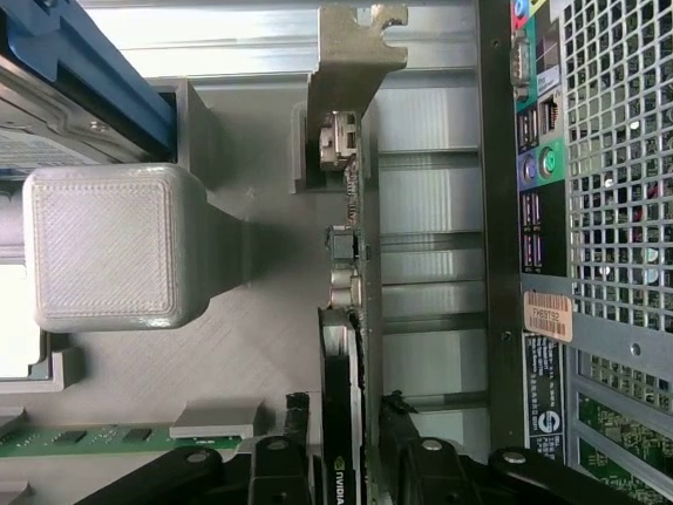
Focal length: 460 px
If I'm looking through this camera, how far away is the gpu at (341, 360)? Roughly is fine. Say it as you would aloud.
One hundred forty-three millimetres

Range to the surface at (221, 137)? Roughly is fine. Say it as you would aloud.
Two hundred sixteen millimetres

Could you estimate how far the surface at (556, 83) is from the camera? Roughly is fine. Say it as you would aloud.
One hundred seventy-six millimetres

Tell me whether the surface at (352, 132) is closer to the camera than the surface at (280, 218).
Yes

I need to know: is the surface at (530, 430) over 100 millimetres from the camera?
Yes

